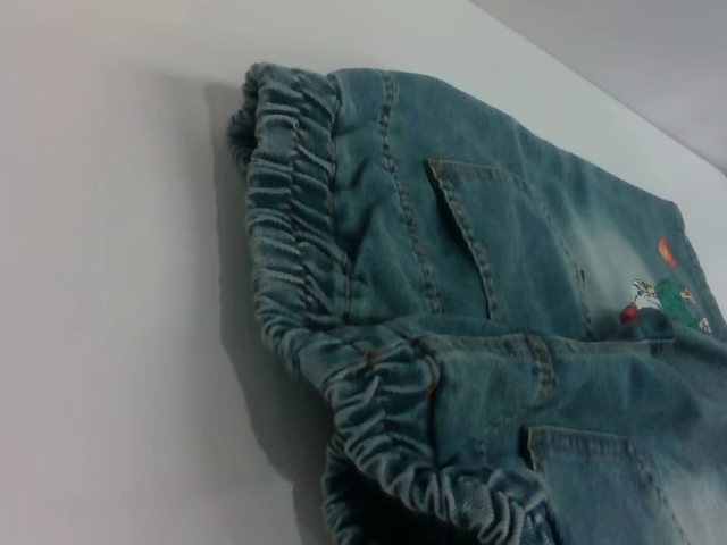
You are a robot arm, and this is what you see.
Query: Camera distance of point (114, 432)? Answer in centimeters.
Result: About 17.8 centimeters.
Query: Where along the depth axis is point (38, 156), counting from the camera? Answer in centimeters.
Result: About 19.7 centimeters.
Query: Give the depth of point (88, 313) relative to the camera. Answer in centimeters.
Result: About 18.7 centimeters.
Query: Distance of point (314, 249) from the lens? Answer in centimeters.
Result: About 22.9 centimeters.
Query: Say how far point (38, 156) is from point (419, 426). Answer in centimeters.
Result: About 13.6 centimeters.
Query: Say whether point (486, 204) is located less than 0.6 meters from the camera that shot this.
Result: Yes.
